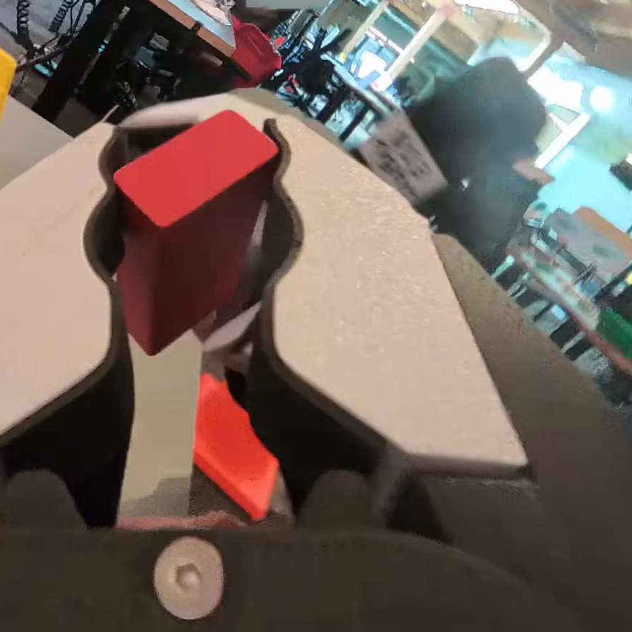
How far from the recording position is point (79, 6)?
310.8 centimetres

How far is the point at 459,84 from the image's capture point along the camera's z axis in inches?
9.76

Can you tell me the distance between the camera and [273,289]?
0.084m

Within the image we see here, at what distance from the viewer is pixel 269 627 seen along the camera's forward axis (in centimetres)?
5.4

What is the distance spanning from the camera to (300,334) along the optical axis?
0.261 ft

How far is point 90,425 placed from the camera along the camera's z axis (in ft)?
0.235

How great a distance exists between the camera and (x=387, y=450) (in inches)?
2.78

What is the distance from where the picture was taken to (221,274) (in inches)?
5.58

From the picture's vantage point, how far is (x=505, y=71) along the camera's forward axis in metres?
0.238
